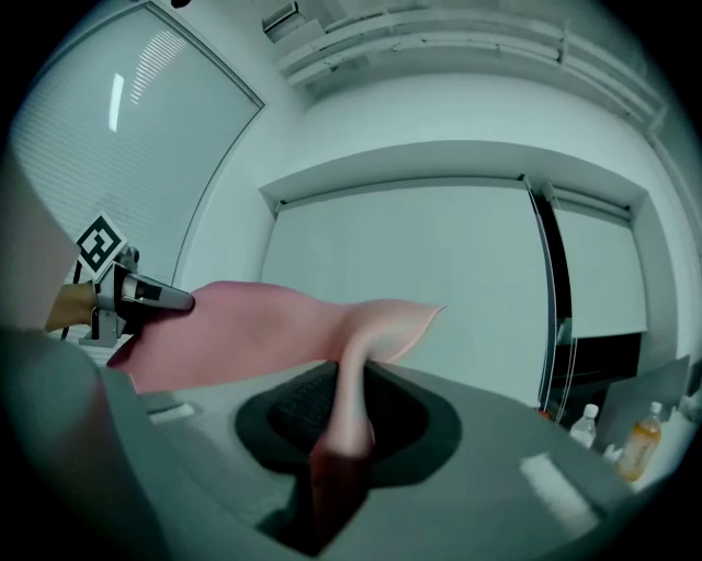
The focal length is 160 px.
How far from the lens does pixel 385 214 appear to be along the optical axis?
649 millimetres

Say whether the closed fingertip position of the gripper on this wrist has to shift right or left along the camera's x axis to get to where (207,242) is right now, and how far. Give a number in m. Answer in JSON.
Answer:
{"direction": "left", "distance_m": 0.659}

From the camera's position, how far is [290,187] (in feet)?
2.740

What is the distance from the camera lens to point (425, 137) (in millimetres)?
483

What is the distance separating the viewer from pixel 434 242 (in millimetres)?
545

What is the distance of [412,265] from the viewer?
55.8 cm

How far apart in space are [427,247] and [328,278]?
40.1 centimetres

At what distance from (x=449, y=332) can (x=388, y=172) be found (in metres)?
0.678

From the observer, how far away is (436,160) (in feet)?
1.758

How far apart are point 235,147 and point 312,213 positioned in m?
0.602

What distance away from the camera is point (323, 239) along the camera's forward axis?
74.3 cm

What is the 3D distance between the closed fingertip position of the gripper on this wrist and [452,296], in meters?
0.504

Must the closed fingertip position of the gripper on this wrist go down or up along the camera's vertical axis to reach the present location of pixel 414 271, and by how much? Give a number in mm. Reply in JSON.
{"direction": "up", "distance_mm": 78}

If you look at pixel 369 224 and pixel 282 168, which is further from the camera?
pixel 282 168

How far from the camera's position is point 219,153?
0.607m

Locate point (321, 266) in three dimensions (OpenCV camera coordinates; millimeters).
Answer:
(-128, -51, 708)

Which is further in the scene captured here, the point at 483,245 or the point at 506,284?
the point at 483,245

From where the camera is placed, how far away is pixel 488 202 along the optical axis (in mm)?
492

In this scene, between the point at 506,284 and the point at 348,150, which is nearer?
the point at 506,284

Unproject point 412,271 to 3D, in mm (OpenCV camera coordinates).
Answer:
(213, -25, 554)

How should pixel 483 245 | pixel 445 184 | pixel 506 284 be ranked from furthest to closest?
1. pixel 445 184
2. pixel 483 245
3. pixel 506 284

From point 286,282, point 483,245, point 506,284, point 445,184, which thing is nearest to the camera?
point 506,284

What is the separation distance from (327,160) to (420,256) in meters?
0.584

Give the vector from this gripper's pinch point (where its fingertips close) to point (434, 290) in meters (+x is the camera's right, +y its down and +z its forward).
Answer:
(0.281, -0.012, 0.404)

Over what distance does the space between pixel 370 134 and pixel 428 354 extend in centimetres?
90.6

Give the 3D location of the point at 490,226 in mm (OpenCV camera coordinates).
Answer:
(498, -187, 476)

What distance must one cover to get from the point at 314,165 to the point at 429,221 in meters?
0.570
